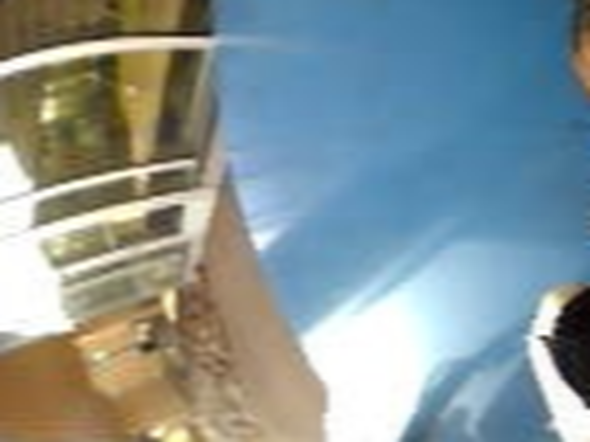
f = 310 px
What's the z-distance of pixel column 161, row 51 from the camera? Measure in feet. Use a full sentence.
The estimated depth of pixel column 161, row 51 from the camera is 5 ft.
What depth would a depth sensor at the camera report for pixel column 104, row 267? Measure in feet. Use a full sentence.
Pixel column 104, row 267 lies at roughly 11 ft from the camera.
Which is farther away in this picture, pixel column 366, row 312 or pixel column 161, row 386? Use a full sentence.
Of pixel column 366, row 312 and pixel column 161, row 386, the one farther from the camera is pixel column 161, row 386.
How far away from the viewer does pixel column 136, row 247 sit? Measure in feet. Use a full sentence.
From the lens, pixel column 136, row 247 is about 11 ft away.
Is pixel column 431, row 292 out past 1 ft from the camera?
No.
